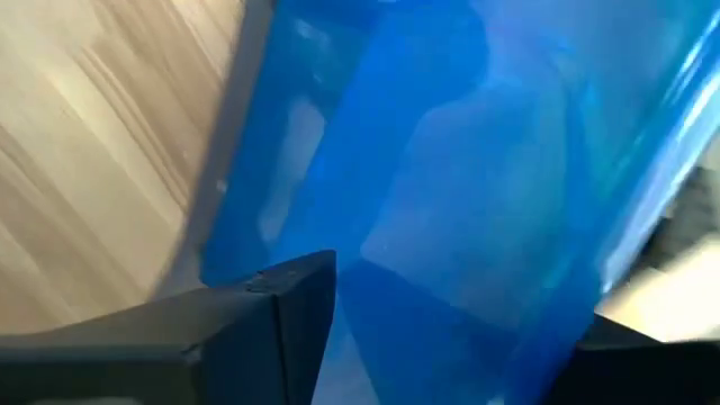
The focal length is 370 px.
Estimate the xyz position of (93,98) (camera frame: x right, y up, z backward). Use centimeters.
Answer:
(-14.5, 5.7, -19.2)

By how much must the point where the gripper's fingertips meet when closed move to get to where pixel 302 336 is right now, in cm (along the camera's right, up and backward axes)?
(-2.3, -0.7, 3.9)

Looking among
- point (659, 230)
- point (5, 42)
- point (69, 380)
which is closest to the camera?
point (69, 380)

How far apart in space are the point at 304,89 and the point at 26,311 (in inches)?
8.05

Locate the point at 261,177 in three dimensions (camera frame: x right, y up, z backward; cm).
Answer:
(-6.1, 1.6, -21.5)

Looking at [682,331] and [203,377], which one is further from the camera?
[682,331]

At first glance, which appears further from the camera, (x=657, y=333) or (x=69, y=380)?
(x=657, y=333)

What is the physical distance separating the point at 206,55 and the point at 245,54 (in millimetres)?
21

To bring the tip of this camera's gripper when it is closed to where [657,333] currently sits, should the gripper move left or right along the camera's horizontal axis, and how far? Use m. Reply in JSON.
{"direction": "right", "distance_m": 0.251}

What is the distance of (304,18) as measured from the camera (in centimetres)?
19.5

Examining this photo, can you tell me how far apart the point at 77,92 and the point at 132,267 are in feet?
0.331

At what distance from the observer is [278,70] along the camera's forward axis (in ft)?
0.662

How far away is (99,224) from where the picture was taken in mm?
207

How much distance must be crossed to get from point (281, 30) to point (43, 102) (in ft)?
0.425

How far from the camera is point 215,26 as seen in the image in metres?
0.196

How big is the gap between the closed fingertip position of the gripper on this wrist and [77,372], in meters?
0.083

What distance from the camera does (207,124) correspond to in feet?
0.679

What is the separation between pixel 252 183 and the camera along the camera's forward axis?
0.708 feet

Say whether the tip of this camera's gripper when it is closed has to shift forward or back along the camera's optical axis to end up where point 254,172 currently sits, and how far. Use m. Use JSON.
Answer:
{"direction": "forward", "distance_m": 0.105}

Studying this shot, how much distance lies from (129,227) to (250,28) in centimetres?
13.4

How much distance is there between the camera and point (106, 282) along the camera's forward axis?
0.215 m

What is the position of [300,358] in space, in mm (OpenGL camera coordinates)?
(-13, -31, -73)

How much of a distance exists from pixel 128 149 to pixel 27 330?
0.402 ft

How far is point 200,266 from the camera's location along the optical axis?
0.740ft

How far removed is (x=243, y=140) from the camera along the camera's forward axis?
21.1 cm

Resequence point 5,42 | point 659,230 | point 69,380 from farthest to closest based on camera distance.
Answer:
point 659,230
point 5,42
point 69,380

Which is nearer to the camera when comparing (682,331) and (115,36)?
(115,36)
